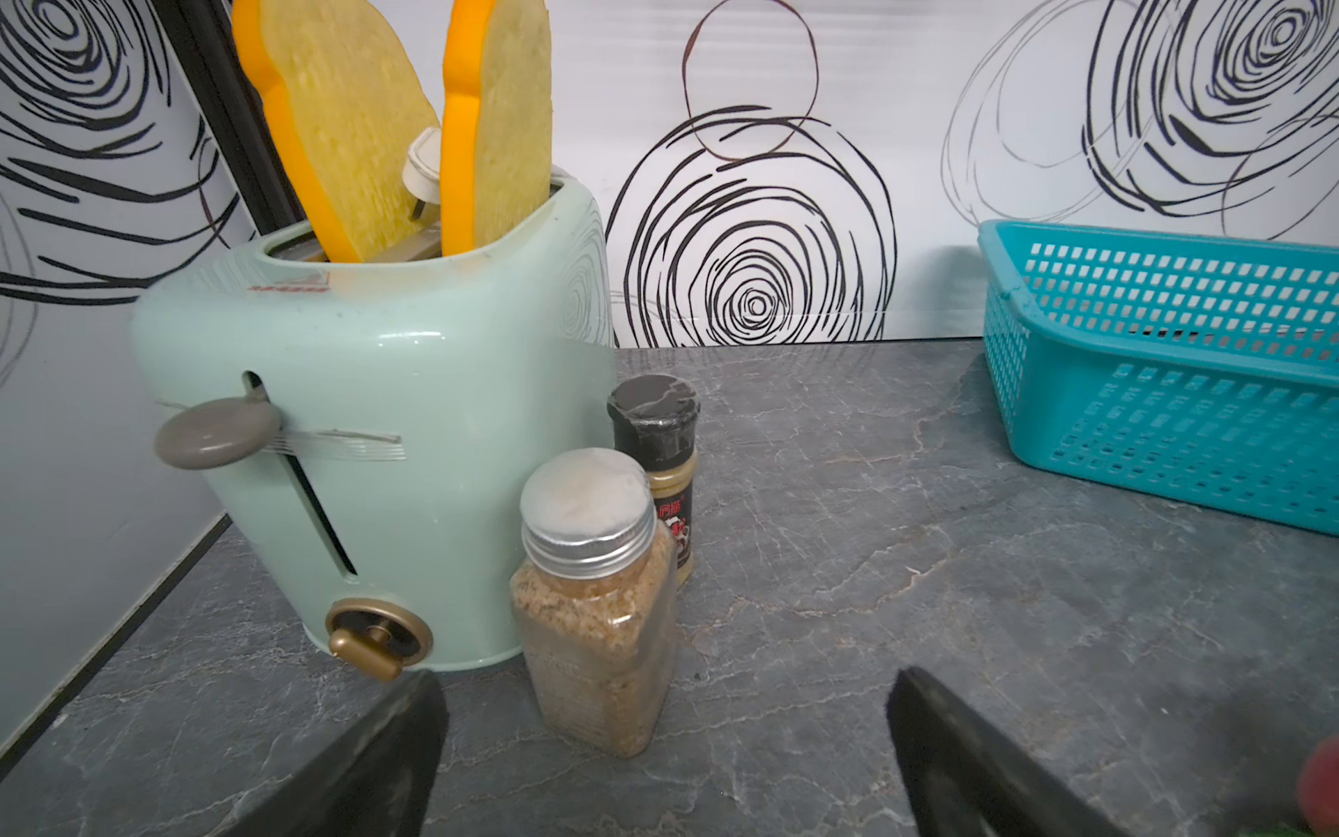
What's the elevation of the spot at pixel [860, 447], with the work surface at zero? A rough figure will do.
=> 0.00 meters
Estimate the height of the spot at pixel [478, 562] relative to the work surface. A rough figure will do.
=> 0.08 meters
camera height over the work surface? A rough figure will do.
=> 0.22 meters
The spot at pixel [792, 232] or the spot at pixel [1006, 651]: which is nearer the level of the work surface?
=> the spot at pixel [1006, 651]
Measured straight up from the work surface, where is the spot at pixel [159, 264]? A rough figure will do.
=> 0.11 meters
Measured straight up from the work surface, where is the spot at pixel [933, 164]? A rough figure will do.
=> 0.14 meters
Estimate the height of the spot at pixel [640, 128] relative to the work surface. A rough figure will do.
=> 0.17 meters
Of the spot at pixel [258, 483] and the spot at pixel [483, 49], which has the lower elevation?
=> the spot at pixel [258, 483]
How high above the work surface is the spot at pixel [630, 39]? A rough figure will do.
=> 0.24 meters
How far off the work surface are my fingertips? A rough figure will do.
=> 0.12 meters
